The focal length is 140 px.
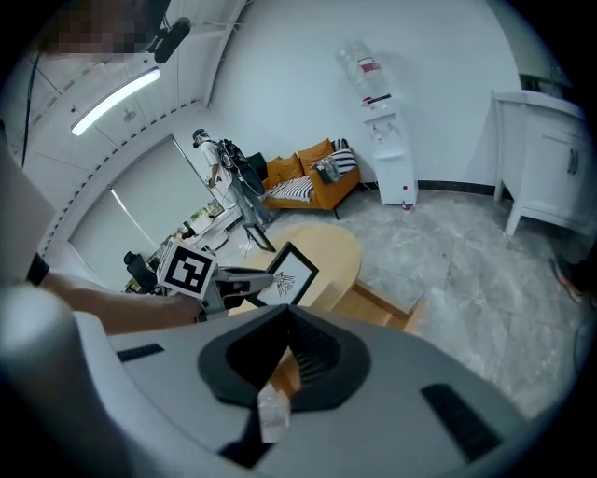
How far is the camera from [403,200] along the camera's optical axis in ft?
3.002

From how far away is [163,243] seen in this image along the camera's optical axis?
2471mm

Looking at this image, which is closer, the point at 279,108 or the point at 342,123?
the point at 342,123

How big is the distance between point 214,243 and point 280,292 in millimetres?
2585

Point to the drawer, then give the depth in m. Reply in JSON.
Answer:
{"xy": [373, 303], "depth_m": 0.348}

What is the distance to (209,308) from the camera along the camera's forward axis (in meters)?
0.175

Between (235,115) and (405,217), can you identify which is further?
(235,115)

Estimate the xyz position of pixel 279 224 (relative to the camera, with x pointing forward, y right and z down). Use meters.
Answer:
(1.943, -0.165, -0.201)

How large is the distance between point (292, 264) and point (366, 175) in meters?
1.553

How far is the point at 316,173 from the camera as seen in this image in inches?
42.29

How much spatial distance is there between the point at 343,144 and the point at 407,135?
67.8 cm

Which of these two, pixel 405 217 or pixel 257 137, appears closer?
pixel 405 217

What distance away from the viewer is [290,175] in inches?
76.12

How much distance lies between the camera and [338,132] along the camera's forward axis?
1.232 meters

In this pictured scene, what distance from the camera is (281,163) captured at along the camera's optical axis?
197.3cm

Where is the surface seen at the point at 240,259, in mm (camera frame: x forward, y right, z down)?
(1746, -653, 257)

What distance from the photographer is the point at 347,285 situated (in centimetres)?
32.0

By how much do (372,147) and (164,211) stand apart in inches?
142.21
